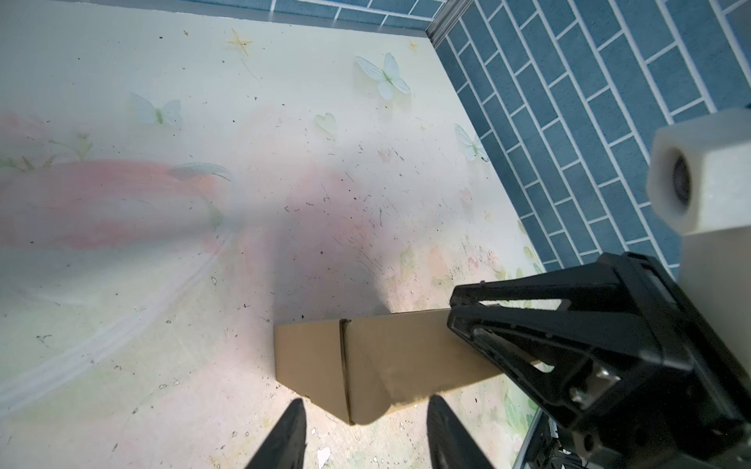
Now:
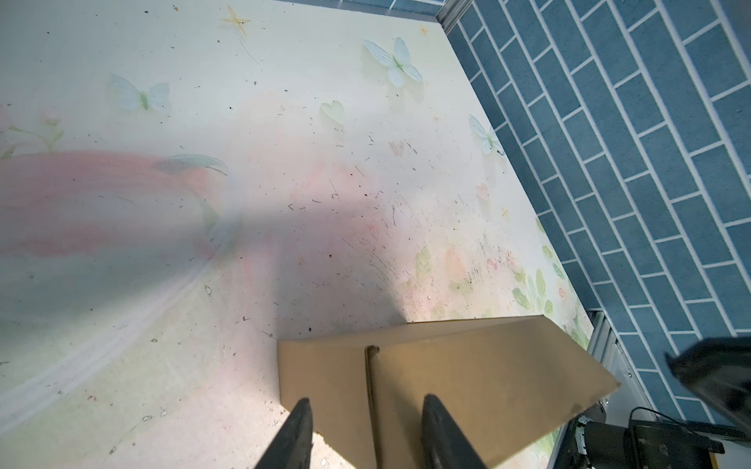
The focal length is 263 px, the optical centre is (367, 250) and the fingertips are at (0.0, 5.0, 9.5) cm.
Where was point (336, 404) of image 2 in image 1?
[318, 371]
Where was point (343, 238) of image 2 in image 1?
[333, 237]
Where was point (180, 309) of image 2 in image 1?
[190, 296]
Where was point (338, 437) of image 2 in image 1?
[321, 396]
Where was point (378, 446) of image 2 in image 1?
[349, 399]
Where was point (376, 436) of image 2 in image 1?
[347, 393]
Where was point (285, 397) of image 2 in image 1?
[280, 374]
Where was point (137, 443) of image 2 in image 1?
[154, 406]
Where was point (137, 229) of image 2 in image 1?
[154, 227]
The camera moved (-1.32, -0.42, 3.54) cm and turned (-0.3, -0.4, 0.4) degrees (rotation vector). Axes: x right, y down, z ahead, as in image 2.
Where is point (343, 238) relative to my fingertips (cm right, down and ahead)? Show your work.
Match in image 1: (333, 237)
Lens distortion: small
Without the rotation = (333, 237) rotated by (0.3, 0.4, -0.4) degrees = (335, 236)
Parallax in x = 335 − 343 = -8 px, too small to triangulate
Depth by eye ≈ 29.5 cm
Right of the camera = (x − centre x) × depth ÷ focal length = (343 − 367) × 29.5 ÷ 263 = -2.7 cm
Down from the camera = (y − centre y) × depth ÷ focal length = (238 − 250) × 29.5 ÷ 263 = -1.3 cm
Offset = (right, down, depth) − fingertips = (-2.7, -1.3, 29.5) − (0.0, 5.0, 9.5) = (-2.7, -6.3, 20.0) cm
Between the fingers? no
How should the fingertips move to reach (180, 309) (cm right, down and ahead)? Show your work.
Match in image 1: (190, 296)
Lens distortion: small
Without the rotation = (190, 296) rotated by (0.3, 0.4, -0.4) degrees = (193, 296)
Parallax in x = 193 − 180 = 13 px
Pixels from centre = 193 − 367 = -174 px
Depth = (focal length × move right − pixels from centre × move ahead) ÷ parallax = (263 × (-1.32) − (-174) × 3.54) ÷ 13 = (-347.16 − (-615.96)) ÷ 13 = 268.8 ÷ 13 = 20.7 cm
Right of the camera ≈ -14.6 cm
Down from the camera ≈ 4.2 cm
Offset = (right, down, depth) − fingertips = (-14.6, 4.2, 20.7) − (0.0, 5.0, 9.5) = (-14.6, -0.8, 11.2) cm
Between the fingers? no
